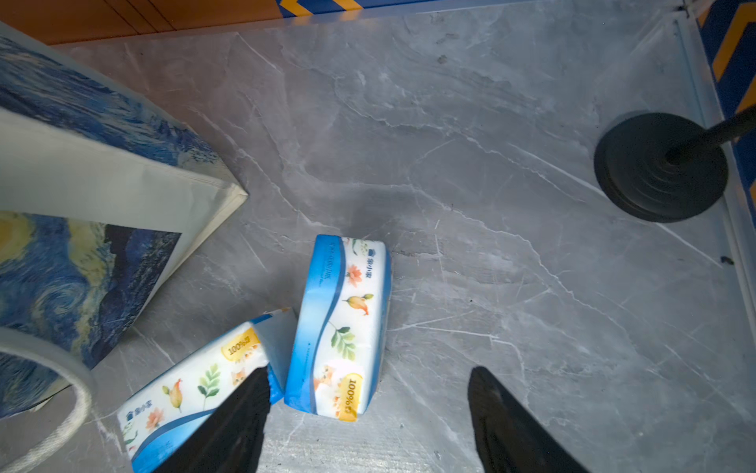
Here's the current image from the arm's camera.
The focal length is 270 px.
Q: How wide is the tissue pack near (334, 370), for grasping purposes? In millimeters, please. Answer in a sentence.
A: A grasp on the tissue pack near (334, 370) requires a jaw opening of about 72 millimetres.
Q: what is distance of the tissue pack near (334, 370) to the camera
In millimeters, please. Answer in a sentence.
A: Seen from the camera, the tissue pack near (334, 370) lies at a depth of 207 millimetres.
